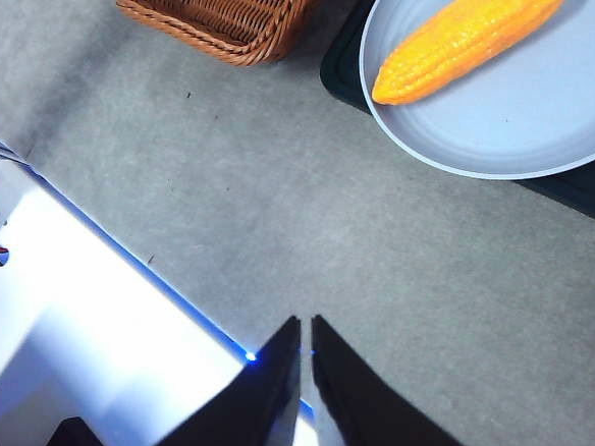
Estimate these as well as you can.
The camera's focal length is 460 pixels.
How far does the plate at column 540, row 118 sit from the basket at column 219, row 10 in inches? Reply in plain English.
That's roughly 11.9 inches.
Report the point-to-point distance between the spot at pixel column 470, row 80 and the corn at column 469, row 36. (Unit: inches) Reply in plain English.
1.7 inches
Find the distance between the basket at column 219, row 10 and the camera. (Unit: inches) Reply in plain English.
It's roughly 17.2 inches from the lens.
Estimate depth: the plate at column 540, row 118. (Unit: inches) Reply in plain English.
The depth is 11.8 inches.
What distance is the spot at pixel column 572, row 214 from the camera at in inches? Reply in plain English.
Roughly 11.3 inches from the viewpoint.
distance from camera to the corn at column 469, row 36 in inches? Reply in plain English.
I'd estimate 11.4 inches.
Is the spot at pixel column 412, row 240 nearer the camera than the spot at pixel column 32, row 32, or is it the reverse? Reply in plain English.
The spot at pixel column 412, row 240 is closest.
